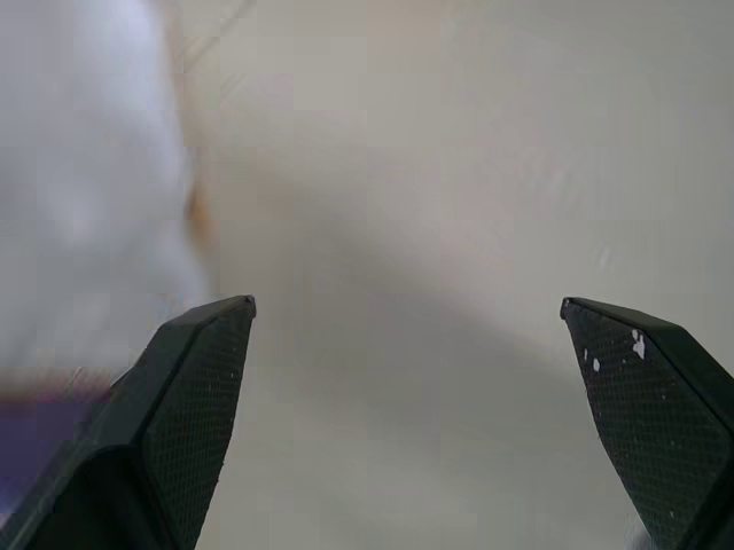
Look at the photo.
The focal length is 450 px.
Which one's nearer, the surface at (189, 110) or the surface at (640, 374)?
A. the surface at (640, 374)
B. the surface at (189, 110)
A.
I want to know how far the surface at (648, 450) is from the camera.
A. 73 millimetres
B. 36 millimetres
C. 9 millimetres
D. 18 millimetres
A.
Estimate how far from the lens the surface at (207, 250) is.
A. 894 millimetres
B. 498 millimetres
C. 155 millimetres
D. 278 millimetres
D.
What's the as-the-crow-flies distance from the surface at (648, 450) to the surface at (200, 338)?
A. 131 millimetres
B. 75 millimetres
B.
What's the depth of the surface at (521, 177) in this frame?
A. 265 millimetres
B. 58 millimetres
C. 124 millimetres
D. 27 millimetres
A.
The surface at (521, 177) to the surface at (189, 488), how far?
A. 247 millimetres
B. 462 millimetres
A.
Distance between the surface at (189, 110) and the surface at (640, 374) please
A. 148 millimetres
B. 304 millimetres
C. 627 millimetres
B.
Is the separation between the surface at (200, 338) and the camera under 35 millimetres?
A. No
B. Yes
A.
